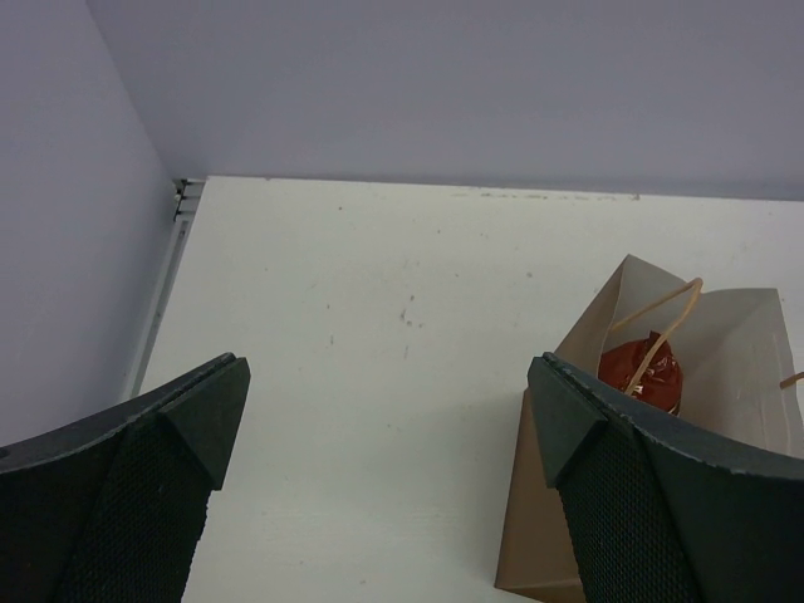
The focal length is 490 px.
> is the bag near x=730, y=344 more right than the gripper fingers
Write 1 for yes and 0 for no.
1
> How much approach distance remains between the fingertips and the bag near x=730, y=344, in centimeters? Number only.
13.1
